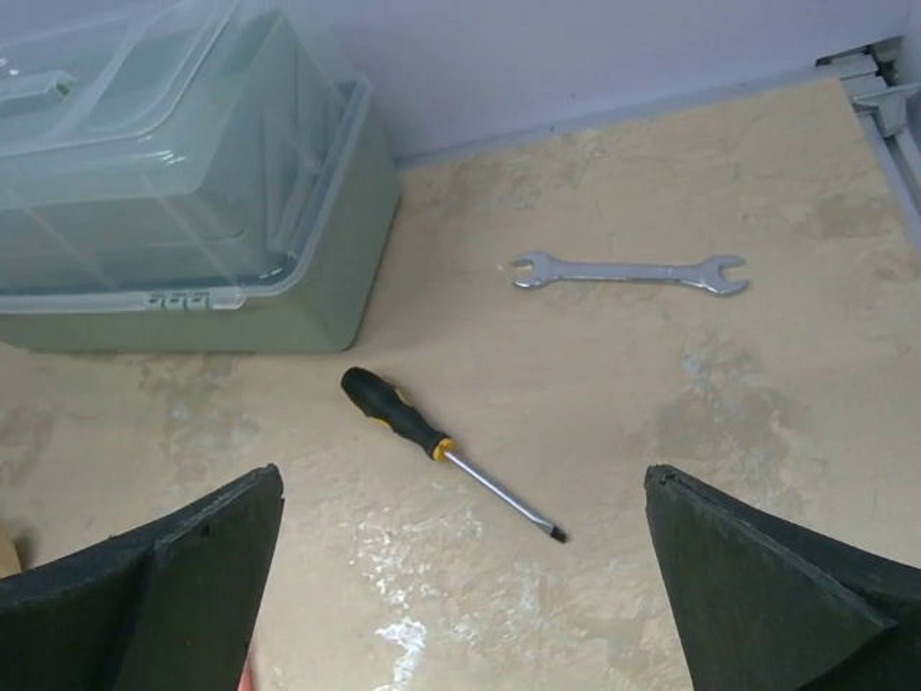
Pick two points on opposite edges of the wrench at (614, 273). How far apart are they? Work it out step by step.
Real span ≈ 13.9 cm
Edge pixels: (531, 272), (721, 275)
Apparent span = √((721 - 531)² + (275 - 272)²) = 190 px
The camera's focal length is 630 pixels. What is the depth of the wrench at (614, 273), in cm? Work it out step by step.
Distance from the camera = focal length × real span / apparent span = 630 × 13.9 / 190 = 46.1 cm
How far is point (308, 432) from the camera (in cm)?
48.0
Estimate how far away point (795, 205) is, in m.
0.456
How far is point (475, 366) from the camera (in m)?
0.466
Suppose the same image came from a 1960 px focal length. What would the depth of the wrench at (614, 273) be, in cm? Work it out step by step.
Distance from the camera = focal length × real span / apparent span = 1960 × 13.9 / 190 = 143.4 cm
